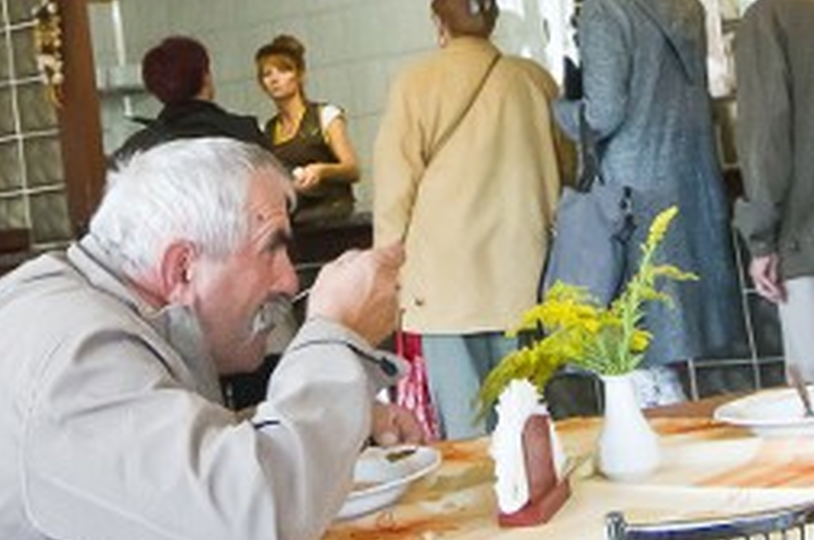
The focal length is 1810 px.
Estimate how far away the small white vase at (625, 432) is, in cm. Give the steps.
Endpoints: (615, 374), (634, 479)
True size ≈ 13.6 cm
Apparent size = √((634 - 615)² + (479 - 374)²) = 107 px
Distance from the camera = focal length · true size / apparent size = 1810 · 13.6 / 107 = 230.1 cm
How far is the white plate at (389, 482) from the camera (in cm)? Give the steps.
Endpoints: (345, 519), (429, 446)
True size ≈ 14.7 cm
Apparent size = √((429 - 345)² + (519 - 446)²) = 111 px
Distance from the camera = focal length · true size / apparent size = 1810 · 14.7 / 111 = 239.7 cm
